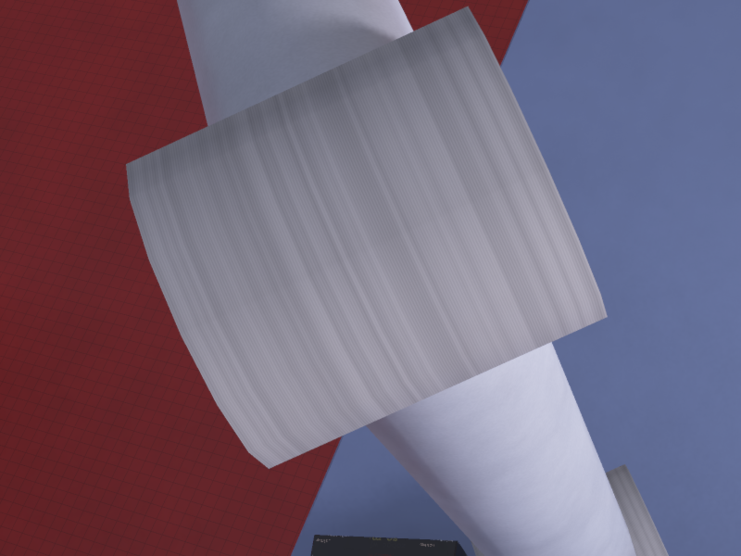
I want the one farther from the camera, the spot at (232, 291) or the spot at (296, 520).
The spot at (296, 520).

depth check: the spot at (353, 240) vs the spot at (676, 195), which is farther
The spot at (676, 195).

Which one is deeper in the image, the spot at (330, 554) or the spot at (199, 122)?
The spot at (199, 122).

